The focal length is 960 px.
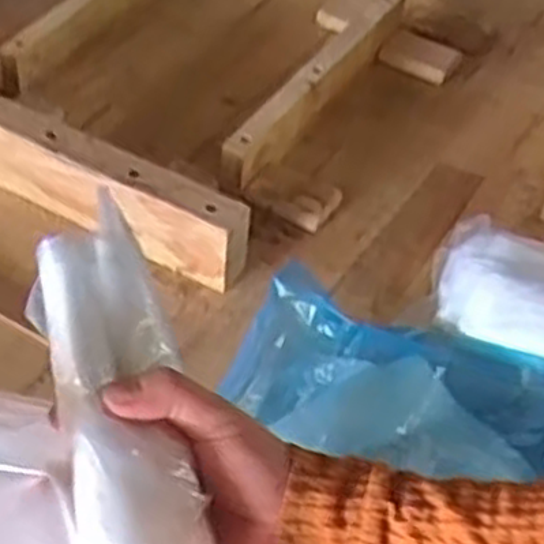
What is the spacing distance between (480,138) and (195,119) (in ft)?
0.84

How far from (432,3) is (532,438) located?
530mm

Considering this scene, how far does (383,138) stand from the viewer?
883 mm

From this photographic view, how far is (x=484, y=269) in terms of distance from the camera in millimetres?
695

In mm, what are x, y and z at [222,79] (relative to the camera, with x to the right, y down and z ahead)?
(-46, -174, 890)

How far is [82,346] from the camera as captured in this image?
0.40m

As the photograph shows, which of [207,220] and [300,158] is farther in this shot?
[300,158]

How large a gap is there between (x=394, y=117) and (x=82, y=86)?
0.935 feet

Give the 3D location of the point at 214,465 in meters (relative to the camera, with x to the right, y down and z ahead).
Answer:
(-0.024, 0.081, 0.397)

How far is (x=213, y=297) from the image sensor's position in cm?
72.3

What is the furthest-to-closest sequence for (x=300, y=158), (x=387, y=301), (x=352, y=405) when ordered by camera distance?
(x=300, y=158) → (x=387, y=301) → (x=352, y=405)

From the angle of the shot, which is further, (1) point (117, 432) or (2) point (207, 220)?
(2) point (207, 220)

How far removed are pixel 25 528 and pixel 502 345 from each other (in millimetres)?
410

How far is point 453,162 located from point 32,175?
0.36 m

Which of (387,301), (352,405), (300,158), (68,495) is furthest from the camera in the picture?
(300,158)

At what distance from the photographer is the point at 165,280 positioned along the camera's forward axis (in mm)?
732

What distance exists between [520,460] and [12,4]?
2.745 feet

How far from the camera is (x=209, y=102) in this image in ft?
2.93

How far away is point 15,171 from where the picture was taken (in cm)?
76.8

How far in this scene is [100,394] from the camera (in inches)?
15.13

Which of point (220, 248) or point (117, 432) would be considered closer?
point (117, 432)

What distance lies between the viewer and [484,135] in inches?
34.62

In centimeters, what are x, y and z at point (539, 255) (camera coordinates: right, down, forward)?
(18.9, -1.1, 70.3)
